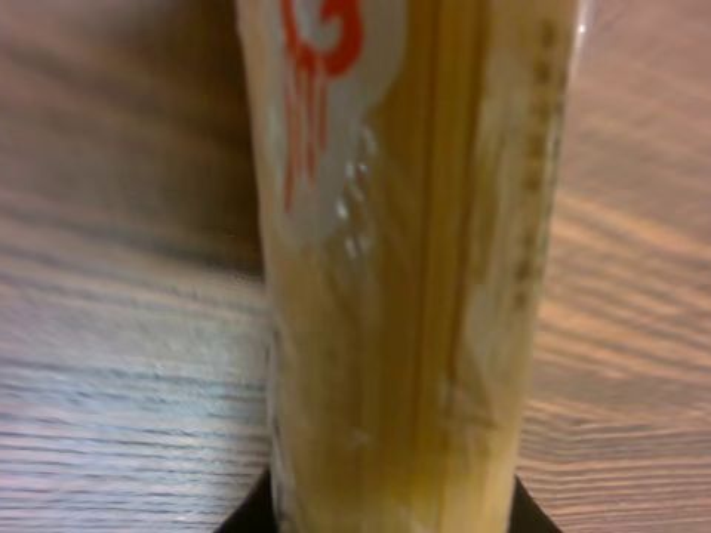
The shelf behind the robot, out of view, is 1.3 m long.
Guess how far the surface at (x=58, y=461) is from the lens. (Unit: mm) -> 125 millimetres.
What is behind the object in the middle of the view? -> A brown surface with a wood-like grain is behind the packet.
Work out how much farther the surface at (x=27, y=138) lies from the camera than the surface at (x=371, y=261) does. (Unit: mm) -> 42 millimetres.
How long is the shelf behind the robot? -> 1.3 m
How far is the surface at (x=345, y=240) from me, looking through this camera, in mm? -> 62 millimetres.
From where this photo was taken, how far away is the yellow packet at (x=406, y=296), in mm? -> 61 millimetres.
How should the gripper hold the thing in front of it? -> Grip it gently around its sides and avoid bending it, because the thin sticks inside could snap.
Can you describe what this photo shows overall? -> A clear plastic packet of long, thin yellow sticks that look like dry spaghetti is seen up close, with part of a red design on it. Behind it is a brown surface with a wood-like grain, and dark shapes show at the bottom edge. The picture is rather blurry.
